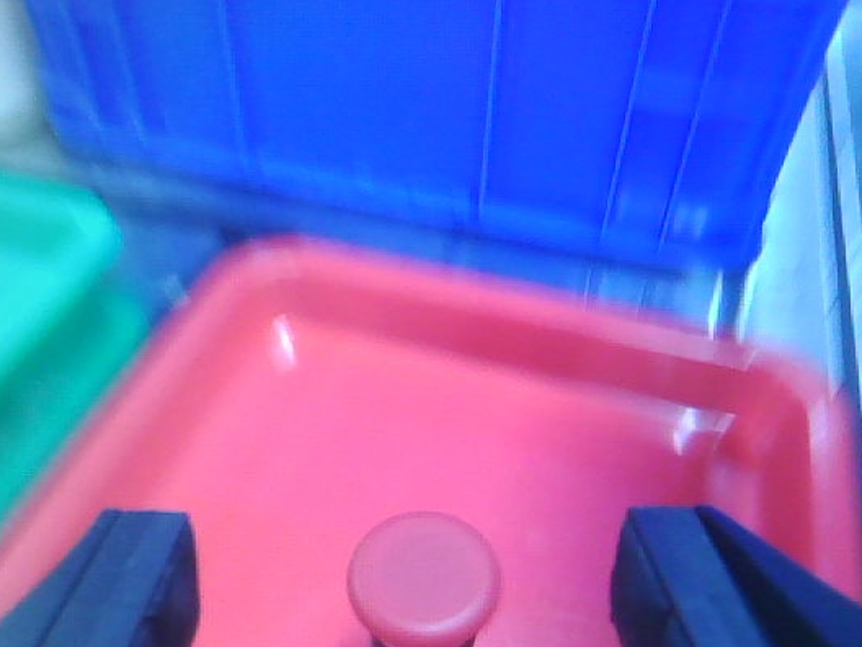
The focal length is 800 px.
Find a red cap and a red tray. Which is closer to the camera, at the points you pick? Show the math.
Red cap: at (422, 572), depth ≈ 19.6 cm
Red tray: at (332, 389), depth ≈ 34.2 cm
Depths: 19.6 < 34.2
Closer: red cap
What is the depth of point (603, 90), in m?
0.365
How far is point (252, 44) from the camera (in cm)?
40.7
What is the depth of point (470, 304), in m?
0.339
